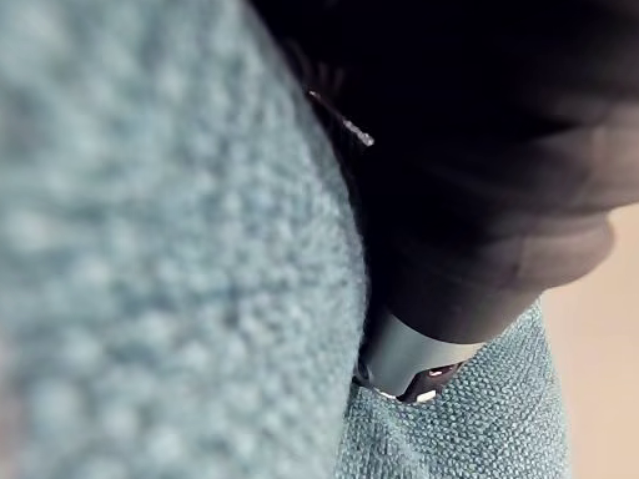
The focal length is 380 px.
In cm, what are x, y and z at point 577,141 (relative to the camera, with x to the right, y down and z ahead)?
(3.9, -1.5, 5.4)

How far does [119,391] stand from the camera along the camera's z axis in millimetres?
50

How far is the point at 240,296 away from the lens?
6.3cm

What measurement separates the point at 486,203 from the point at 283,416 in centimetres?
5.1

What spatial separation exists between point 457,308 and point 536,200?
0.028m

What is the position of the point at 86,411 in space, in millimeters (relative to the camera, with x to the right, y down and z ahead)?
(-29, 22, 49)

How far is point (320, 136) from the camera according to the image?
0.076m

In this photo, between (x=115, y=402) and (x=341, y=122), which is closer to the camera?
(x=115, y=402)

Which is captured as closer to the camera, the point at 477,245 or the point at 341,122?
the point at 477,245

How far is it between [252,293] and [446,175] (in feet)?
0.125

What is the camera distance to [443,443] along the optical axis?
9.2cm

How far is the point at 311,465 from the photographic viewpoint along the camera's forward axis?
0.228 feet

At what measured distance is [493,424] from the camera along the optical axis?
9.7cm

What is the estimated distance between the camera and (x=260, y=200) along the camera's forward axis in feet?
0.214

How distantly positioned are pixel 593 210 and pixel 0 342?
9.1 centimetres

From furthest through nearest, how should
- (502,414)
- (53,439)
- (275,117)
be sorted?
(502,414) > (275,117) > (53,439)

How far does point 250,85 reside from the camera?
0.064 metres

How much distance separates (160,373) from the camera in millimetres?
53

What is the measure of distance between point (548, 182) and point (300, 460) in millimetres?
66

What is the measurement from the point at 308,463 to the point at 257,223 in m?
0.046

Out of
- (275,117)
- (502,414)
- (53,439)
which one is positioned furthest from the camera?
(502,414)

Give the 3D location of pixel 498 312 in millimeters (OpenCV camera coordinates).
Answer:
(40, 16, 79)

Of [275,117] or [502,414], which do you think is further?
[502,414]
